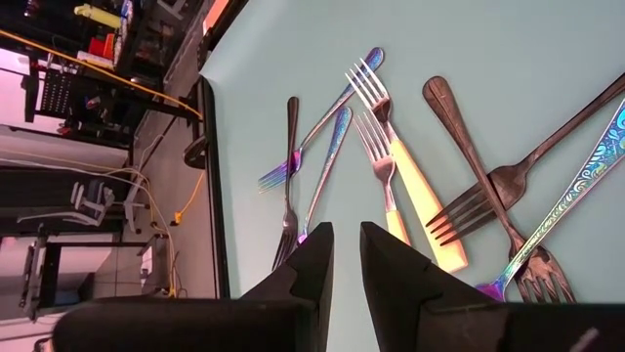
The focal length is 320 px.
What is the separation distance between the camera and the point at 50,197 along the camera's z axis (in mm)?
3162

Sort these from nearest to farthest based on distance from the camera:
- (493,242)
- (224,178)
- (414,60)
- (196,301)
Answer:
(196,301) → (493,242) → (414,60) → (224,178)

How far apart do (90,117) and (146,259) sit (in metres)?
1.33

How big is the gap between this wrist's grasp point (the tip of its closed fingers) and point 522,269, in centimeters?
14.2

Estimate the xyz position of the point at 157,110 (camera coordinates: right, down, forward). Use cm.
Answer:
(-130.5, -57.3, 260.4)

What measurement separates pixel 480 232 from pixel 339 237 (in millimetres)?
129

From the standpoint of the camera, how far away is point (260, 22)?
1.544 ft

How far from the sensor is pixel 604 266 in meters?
0.16

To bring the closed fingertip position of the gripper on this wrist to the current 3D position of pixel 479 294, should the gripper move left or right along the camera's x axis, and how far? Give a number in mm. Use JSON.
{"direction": "right", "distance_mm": 22}

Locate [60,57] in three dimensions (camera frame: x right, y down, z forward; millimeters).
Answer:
(-1401, -669, 1716)

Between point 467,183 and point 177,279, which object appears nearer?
point 467,183

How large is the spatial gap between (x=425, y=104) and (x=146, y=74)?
3.96 meters

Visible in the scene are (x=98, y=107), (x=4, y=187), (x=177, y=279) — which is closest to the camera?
(x=98, y=107)

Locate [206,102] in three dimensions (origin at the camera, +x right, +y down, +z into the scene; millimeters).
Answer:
(-193, -136, 558)

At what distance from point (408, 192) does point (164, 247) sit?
3.03 meters

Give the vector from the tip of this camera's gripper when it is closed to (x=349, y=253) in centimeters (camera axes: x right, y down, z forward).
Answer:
(2.1, 4.9, 18.1)

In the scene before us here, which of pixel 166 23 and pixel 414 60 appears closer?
pixel 414 60

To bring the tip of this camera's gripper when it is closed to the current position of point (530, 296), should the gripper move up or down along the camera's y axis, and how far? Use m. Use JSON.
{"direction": "down", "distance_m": 0.049}

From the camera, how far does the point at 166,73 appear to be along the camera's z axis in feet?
11.98

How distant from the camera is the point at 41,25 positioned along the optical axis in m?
2.74

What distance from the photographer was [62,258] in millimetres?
2849

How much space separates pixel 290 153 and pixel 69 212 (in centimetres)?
370.4

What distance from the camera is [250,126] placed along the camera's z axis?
458 mm

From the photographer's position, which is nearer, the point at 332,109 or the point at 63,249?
the point at 332,109

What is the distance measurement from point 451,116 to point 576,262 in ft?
0.39

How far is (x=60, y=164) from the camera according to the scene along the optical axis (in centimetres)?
360.1

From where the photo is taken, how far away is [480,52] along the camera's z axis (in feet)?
0.74
